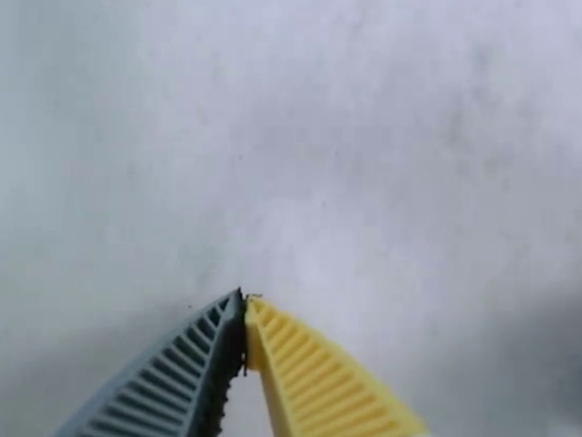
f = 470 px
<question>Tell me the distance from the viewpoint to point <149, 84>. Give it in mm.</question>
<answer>Estimated at 160 millimetres.</answer>
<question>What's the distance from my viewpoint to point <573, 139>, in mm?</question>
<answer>That's 157 millimetres.</answer>
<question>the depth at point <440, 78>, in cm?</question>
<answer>16.0 centimetres or so.</answer>
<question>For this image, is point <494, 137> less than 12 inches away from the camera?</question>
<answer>Yes.</answer>
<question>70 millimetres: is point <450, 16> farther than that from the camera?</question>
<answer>Yes.</answer>
